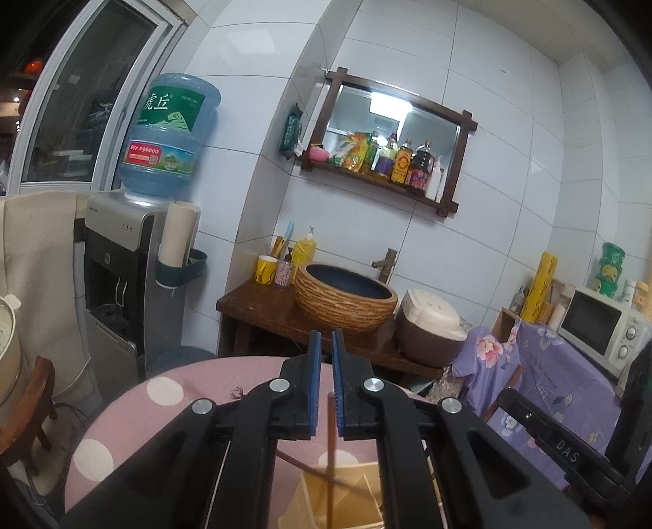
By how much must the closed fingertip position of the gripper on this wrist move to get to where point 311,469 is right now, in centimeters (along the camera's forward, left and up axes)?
(3.8, 1.3, -13.7)

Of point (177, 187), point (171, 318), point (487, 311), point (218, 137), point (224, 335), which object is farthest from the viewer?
point (487, 311)

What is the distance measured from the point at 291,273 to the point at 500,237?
3.509ft

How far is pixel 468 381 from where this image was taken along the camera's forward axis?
69.6 centimetres

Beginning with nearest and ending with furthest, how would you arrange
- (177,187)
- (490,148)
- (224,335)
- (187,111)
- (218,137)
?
(187,111)
(177,187)
(218,137)
(224,335)
(490,148)

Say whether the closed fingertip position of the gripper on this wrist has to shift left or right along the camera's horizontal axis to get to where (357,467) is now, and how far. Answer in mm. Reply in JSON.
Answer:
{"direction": "right", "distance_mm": 30}

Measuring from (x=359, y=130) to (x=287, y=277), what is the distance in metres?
0.765

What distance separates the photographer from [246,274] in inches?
38.42

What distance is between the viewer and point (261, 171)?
0.779 metres

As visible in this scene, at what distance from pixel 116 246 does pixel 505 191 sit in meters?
1.639

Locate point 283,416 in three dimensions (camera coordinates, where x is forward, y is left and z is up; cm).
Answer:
(6.7, 1.3, -4.4)

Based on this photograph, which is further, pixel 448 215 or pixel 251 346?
pixel 448 215

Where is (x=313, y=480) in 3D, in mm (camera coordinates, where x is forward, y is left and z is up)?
(162, 11, -181)

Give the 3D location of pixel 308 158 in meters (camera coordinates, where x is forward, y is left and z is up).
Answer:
(1.019, 0.078, 0.507)

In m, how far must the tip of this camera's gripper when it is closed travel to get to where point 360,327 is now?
0.691

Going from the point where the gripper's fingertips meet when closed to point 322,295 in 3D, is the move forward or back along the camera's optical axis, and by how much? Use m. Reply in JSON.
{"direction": "forward", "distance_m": 0.641}

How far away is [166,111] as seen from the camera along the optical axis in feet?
1.557

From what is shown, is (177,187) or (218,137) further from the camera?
(218,137)

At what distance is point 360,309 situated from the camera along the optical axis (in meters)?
0.757

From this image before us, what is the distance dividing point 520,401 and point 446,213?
1.053 m

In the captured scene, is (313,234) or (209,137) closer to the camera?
(209,137)

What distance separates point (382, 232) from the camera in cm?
112.3

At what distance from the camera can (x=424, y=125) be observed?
0.995 meters

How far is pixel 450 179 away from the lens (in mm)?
1004

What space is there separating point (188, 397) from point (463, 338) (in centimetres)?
76.5

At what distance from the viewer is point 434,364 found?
72.6cm
